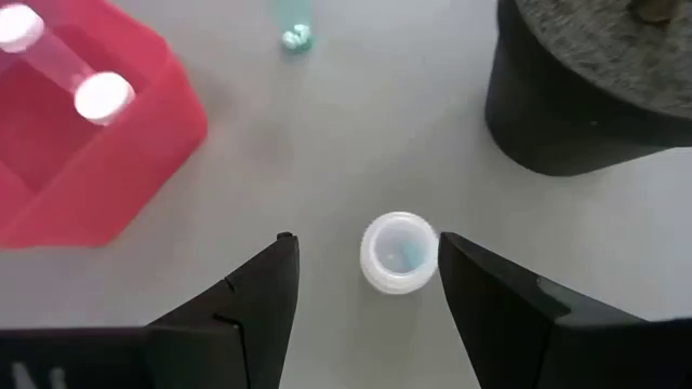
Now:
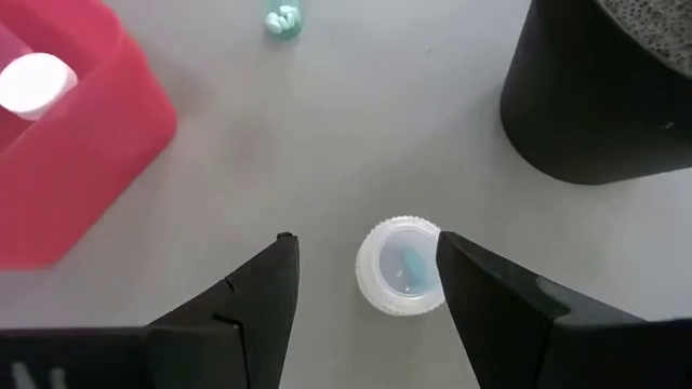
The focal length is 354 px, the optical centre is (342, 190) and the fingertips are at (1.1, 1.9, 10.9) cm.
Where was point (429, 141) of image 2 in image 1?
[421, 139]
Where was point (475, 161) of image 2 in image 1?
[461, 156]
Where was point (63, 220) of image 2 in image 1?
[115, 208]
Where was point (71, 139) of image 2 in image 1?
[127, 141]
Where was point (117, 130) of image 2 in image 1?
[161, 134]
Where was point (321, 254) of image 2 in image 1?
[328, 245]
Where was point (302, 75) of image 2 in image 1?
[313, 83]
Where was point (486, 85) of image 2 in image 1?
[471, 88]
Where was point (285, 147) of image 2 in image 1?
[298, 147]
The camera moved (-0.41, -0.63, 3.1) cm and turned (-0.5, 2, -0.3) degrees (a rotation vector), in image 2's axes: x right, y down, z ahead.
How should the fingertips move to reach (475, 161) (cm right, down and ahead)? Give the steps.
In image 1: (461, 156)
Lens distortion: small
Corrected for the turn = (461, 156) rotated by (0.5, -2, 0.3) degrees = (448, 154)
Parallax in x = 448 − 475 = -27 px
Pixels from centre = 448 − 342 = 106 px
Depth = (focal length × move right − pixels from centre × move ahead) / parallax = (354 × (-0.41) − 106 × 3.1) / (-27) = (-145.14 − 328.6) / (-27) = -473.74 / (-27) = 17.5 cm
Right of the camera = (x − centre x) × depth / focal length = (475 − 342) × 17.5 / 354 = 6.6 cm
Down from the camera = (y − centre y) × depth / focal length = (161 − 190) × 17.5 / 354 = -1.4 cm
Offset = (right, down, depth) − fingertips = (6.6, -1.4, 17.5) − (1.1, 1.9, 10.9) = (5.5, -3.3, 6.6) cm
Between the fingers? no
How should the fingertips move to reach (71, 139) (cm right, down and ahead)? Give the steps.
In image 1: (127, 141)
Lens distortion: small
Corrected for the turn = (127, 141) rotated by (0.5, -2, 0.3) degrees = (110, 136)
Parallax in x = 110 − 71 = 39 px
Pixels from centre = 110 − 342 = -232 px
Depth = (focal length × move right − pixels from centre × move ahead) / parallax = (354 × (-0.41) − (-232) × 3.1) / 39 = (-145.14 − (-719.2)) / 39 = 574.06 / 39 = 14.7 cm
Right of the camera = (x − centre x) × depth / focal length = (71 − 342) × 14.7 / 354 = -11.3 cm
Down from the camera = (y − centre y) × depth / focal length = (139 − 190) × 14.7 / 354 = -2.1 cm
Offset = (right, down, depth) − fingertips = (-11.3, -2.1, 14.7) − (1.1, 1.9, 10.9) = (-12.4, -4.0, 3.8) cm
Between the fingers? no
